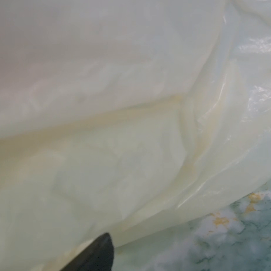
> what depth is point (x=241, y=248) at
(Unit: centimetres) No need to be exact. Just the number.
14
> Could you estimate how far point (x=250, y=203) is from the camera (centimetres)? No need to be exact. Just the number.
16
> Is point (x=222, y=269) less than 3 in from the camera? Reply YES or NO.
NO.
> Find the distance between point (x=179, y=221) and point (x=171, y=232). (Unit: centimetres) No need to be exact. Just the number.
1
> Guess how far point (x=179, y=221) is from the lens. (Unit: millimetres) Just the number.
165
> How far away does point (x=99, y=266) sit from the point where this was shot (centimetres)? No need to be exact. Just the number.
9
